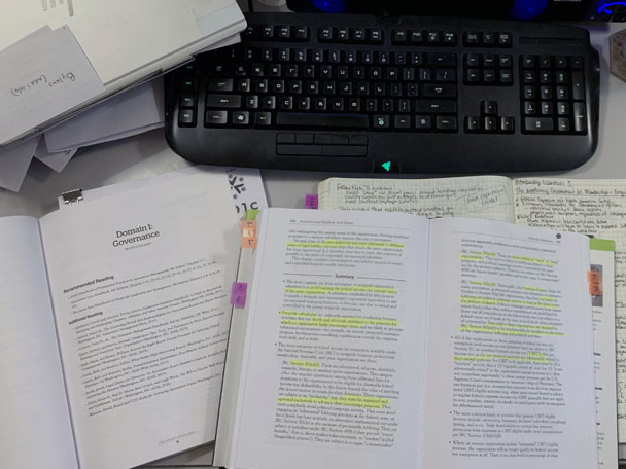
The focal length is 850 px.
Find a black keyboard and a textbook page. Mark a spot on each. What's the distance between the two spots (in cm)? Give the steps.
Black keyboard: at (390, 97), depth: about 88.7 cm
Textbook page: at (142, 317), depth: about 81.2 cm
Gap across the image: about 32.1 cm
Depth gap = 88.7 - 81.2 = 7.5 cm
Total distance = sqrt(gap across the image^2 + depth gap^2) = sqrt(32.1^2 + 7.5^2) = 33.0 cm
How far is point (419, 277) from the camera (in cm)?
80.4
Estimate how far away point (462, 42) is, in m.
0.91
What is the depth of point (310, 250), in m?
0.81
